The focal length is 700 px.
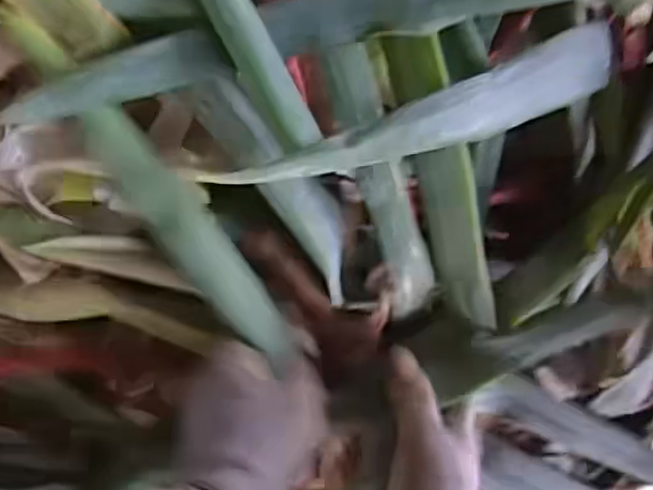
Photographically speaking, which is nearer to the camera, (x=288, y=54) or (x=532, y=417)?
(x=288, y=54)

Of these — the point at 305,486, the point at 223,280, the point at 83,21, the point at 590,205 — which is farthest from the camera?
the point at 305,486

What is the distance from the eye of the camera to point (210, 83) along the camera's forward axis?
0.356 meters

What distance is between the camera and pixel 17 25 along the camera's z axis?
337mm

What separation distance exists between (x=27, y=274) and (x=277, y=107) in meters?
0.175

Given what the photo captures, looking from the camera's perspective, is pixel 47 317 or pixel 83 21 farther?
pixel 47 317

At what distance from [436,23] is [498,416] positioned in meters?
0.289

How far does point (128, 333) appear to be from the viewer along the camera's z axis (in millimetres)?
447

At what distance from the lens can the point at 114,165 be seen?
367 mm

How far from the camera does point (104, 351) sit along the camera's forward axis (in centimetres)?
44.6

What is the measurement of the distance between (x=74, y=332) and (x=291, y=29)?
238 millimetres

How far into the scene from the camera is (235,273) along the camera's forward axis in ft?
1.269

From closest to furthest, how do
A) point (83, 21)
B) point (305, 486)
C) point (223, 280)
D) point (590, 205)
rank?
point (83, 21) < point (223, 280) < point (590, 205) < point (305, 486)

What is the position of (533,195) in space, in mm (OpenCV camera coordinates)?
(141, -34, 479)

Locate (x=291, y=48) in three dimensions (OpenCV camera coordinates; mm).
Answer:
(-18, -101, 356)

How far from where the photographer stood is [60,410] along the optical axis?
0.455 metres

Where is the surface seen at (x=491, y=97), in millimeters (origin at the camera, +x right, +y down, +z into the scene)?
(86, -78, 368)

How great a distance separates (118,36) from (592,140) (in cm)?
28.4

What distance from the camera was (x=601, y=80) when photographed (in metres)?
0.407

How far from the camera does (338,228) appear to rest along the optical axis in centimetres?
40.7

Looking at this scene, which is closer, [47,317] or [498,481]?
[47,317]

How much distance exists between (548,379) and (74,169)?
1.081 ft

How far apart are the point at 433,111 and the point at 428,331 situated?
14.1 cm
